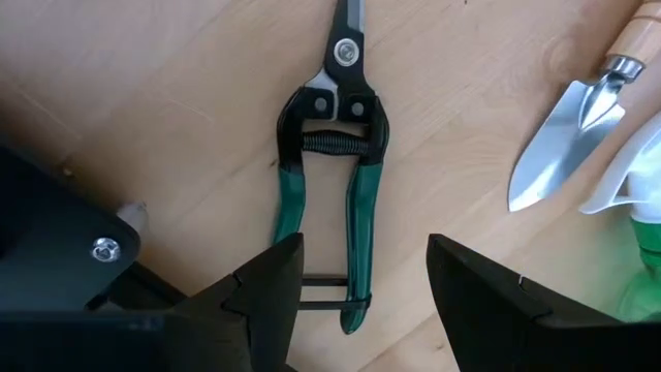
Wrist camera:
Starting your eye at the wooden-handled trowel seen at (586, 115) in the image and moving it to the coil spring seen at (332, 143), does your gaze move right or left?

left

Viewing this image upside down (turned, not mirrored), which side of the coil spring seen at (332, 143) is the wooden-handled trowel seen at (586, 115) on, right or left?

left

